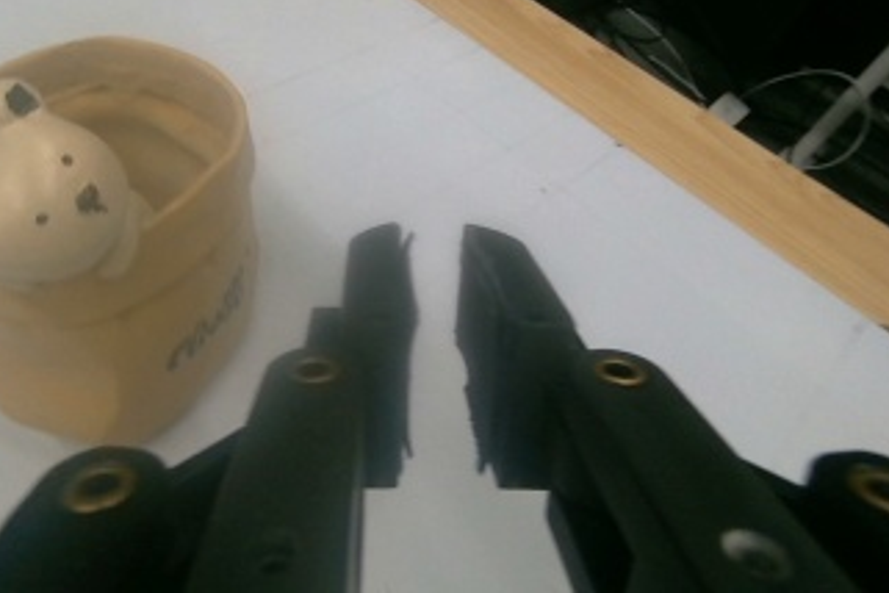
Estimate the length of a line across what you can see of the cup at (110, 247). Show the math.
Physical size ≈ 9.9 cm
Endpoints: (17, 60), (190, 407)
Size in the image = √((190 − 17)² + (407 − 60)²) = 388 px
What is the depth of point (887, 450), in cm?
20.3
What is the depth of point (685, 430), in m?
0.061
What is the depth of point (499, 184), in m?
0.255
